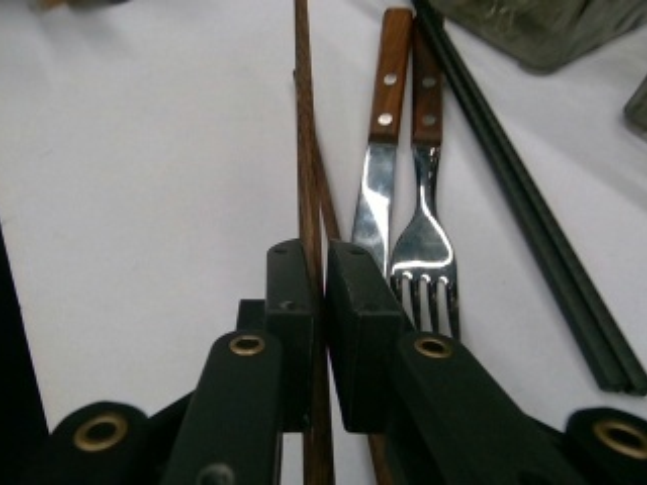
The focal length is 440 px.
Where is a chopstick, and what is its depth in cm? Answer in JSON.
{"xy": [605, 348], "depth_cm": 13.6}
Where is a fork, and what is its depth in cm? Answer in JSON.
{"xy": [423, 255], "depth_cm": 16.5}
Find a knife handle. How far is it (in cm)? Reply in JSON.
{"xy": [395, 51], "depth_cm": 22.1}
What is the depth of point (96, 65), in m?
0.272
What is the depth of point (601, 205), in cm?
16.9
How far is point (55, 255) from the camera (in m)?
0.192
